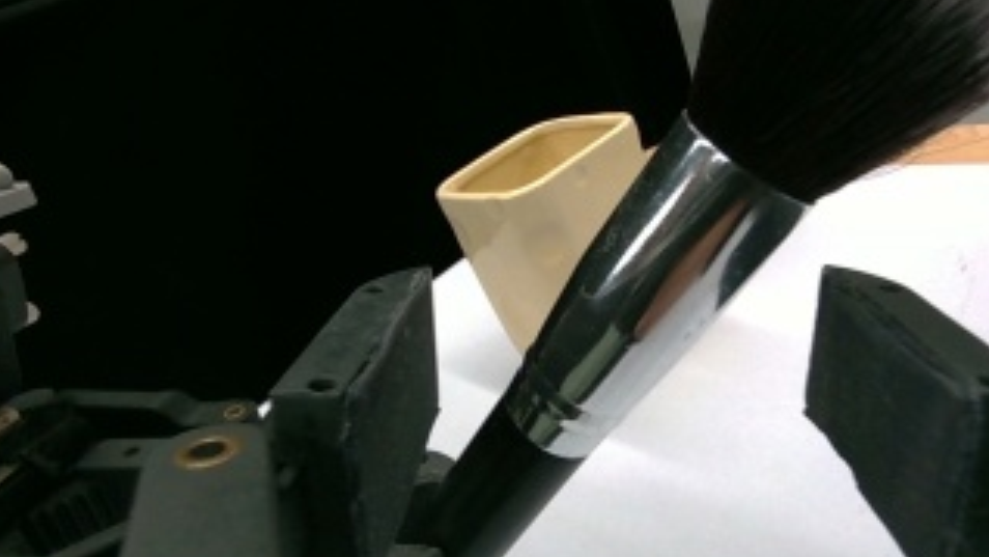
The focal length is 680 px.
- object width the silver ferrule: 2.0 centimeters
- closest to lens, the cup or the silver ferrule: the silver ferrule
